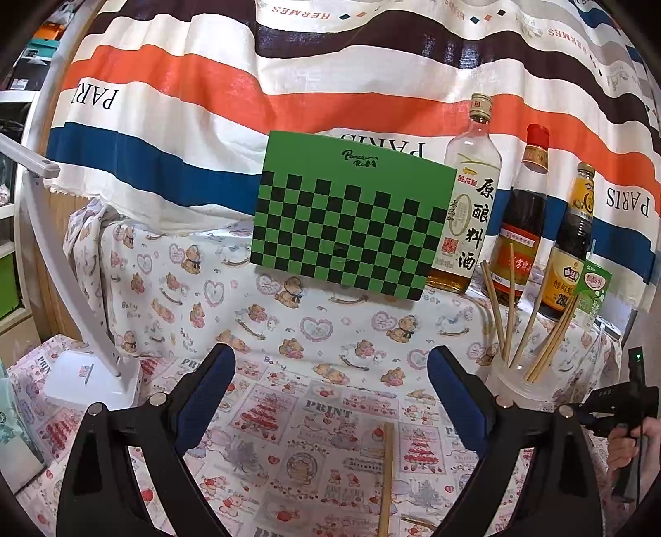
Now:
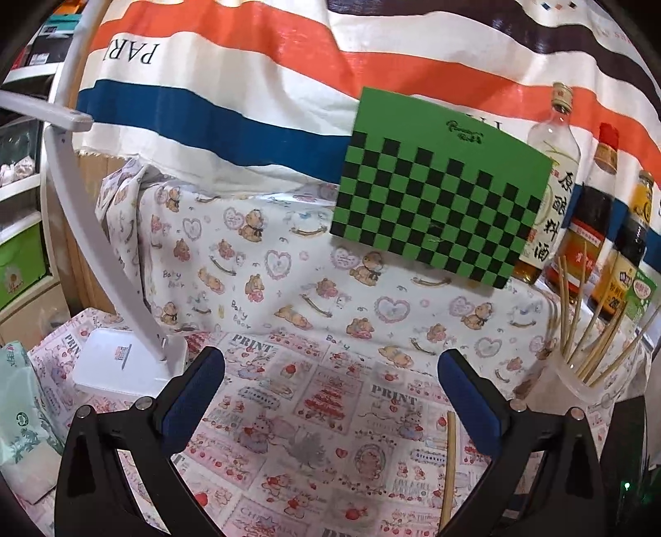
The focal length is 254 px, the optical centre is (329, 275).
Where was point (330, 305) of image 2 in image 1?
[262, 328]
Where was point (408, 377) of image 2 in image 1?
[344, 393]
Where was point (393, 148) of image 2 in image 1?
[296, 182]
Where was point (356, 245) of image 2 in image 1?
[275, 271]
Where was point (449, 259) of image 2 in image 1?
[357, 277]
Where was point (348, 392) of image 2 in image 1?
[282, 407]
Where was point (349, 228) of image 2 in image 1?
[265, 257]
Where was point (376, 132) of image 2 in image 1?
[282, 170]
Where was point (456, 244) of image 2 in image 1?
[362, 262]
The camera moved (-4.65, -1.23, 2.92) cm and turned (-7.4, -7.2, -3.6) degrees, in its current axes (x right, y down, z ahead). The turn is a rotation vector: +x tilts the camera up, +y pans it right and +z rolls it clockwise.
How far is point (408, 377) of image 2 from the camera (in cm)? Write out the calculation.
In image 1: (344, 393)
Lens distortion: too large to triangulate
Depth ≈ 27.8 cm
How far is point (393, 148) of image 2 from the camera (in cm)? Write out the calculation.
In image 1: (296, 182)
Lens distortion: too large to triangulate
Depth ≈ 17.5 cm
